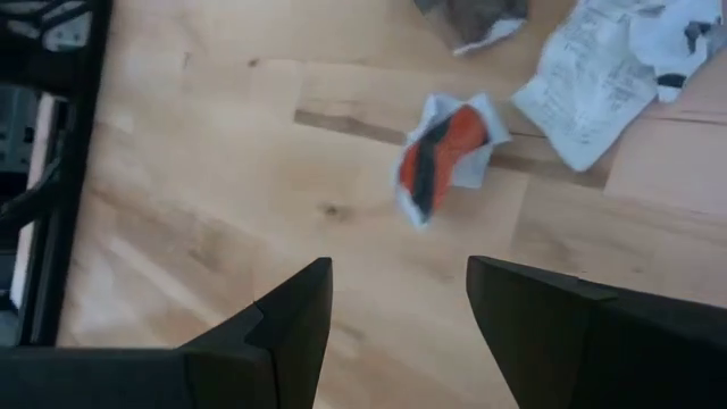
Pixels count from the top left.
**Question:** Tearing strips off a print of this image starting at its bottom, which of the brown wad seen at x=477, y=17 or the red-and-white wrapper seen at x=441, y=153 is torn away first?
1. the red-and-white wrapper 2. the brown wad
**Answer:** 1

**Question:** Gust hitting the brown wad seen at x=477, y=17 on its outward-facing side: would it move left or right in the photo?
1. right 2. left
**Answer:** 2

